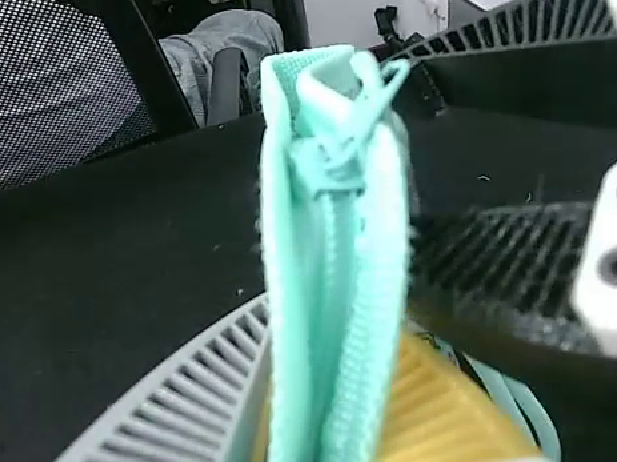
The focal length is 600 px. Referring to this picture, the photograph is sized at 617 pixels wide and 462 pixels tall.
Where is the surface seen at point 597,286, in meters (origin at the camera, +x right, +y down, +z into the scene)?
(0.035, 0.007, 0.072)

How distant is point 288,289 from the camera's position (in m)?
0.093

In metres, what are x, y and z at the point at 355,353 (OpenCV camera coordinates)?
(0.007, 0.018, 0.091)

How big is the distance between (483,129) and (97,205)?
267 mm

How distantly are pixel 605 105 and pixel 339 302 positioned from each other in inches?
2.78

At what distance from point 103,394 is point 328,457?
25.6 cm

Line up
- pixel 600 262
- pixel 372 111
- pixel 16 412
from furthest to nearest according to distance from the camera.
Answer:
pixel 16 412
pixel 372 111
pixel 600 262

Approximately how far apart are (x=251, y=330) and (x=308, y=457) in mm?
27

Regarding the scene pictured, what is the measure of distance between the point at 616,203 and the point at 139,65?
636 millimetres

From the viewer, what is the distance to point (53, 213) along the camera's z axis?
420mm

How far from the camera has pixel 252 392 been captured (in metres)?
0.096

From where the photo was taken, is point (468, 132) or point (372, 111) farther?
point (468, 132)

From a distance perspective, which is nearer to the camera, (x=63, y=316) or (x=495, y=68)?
(x=495, y=68)

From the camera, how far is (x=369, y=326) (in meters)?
0.090

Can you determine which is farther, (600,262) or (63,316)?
(63,316)

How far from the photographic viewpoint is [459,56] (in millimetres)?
134

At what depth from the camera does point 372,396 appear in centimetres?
8.8

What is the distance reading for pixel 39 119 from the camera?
0.651 meters

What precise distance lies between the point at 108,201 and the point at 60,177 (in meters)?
0.054

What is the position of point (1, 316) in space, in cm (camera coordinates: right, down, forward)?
(-17.8, 4.9, 36.6)

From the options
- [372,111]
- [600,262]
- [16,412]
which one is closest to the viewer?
[600,262]

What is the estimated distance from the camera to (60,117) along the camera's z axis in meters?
0.659

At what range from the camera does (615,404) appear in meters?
0.074
